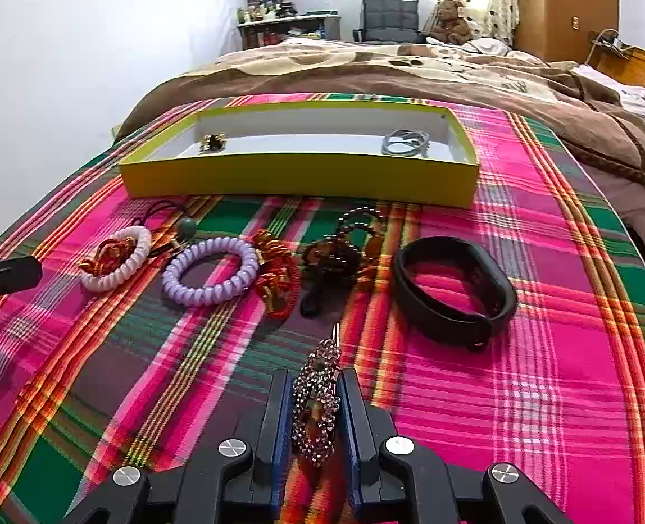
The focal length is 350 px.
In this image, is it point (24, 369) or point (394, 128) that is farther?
point (394, 128)

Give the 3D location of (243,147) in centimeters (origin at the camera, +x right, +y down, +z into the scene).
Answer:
(-7.8, -11.6, 32.8)

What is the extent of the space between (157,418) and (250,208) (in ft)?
0.509

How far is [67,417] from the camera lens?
11.3 cm

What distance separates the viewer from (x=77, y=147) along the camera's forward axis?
1.260 meters

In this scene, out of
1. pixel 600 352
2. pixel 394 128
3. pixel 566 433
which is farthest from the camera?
pixel 394 128

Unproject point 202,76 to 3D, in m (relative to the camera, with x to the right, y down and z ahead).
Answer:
(-0.345, -0.558, 0.874)

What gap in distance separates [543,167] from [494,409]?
0.898 feet

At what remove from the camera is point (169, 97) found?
0.837 m

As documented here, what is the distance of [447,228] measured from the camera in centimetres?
20.5

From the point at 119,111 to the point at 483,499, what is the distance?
1.980m

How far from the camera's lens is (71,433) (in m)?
0.107

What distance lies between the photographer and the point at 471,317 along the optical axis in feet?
0.430

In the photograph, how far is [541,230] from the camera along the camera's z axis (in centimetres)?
20.2

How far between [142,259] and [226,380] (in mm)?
101

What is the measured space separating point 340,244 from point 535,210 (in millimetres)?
164

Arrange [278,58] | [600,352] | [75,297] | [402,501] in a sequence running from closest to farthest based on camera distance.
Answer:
[402,501]
[600,352]
[75,297]
[278,58]

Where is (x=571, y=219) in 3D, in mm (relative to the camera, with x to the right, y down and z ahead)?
(189, -37, 213)

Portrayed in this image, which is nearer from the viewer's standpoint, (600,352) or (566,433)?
(566,433)

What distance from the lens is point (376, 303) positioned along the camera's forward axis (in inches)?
6.37

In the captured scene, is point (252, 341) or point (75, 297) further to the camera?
point (75, 297)

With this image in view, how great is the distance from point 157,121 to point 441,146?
41.6cm

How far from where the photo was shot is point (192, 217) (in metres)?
0.234
